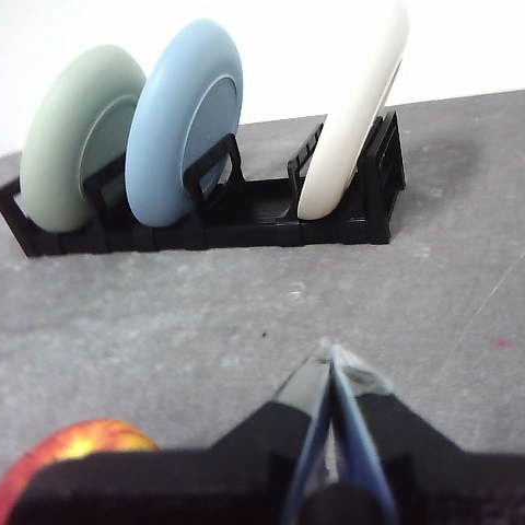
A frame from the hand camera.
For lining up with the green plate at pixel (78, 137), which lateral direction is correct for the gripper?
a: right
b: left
b
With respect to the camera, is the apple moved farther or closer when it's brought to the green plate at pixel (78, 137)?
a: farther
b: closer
a
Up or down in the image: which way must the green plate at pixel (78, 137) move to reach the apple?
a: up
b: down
b
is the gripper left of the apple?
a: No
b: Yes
a
